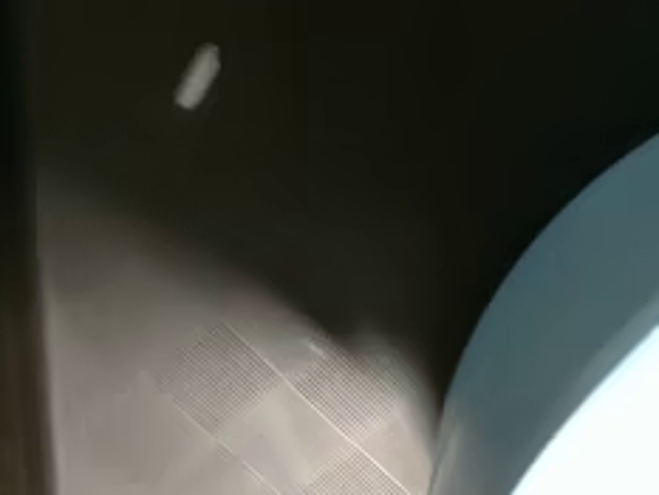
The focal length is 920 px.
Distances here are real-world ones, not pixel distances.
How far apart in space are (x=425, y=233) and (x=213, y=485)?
0.044m

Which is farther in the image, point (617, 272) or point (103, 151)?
point (103, 151)

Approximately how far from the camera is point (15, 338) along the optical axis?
11.2cm

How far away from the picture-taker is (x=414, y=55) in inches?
3.95

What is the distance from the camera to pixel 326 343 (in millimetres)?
114

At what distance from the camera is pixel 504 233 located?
0.108m

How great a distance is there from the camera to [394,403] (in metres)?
0.117

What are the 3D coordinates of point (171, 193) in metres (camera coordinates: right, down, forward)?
(-0.018, -0.006, 0.106)

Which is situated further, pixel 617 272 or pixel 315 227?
pixel 315 227

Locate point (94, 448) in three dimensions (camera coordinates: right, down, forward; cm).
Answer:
(-3.0, 2.6, 11.9)

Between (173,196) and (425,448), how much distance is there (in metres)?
0.046

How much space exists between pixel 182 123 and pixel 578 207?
0.150ft

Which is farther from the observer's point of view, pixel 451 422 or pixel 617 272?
pixel 451 422

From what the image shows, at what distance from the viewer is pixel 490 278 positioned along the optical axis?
0.362 ft

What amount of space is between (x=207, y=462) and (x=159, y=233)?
32 millimetres

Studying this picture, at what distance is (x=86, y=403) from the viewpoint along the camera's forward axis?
0.116 m

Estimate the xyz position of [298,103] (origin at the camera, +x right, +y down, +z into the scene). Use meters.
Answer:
(-0.003, -0.016, 0.102)

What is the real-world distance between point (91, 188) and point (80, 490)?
4.2 cm

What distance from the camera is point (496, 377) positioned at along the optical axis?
94 mm

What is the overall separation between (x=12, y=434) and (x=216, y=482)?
0.085 feet

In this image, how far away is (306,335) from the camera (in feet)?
0.371
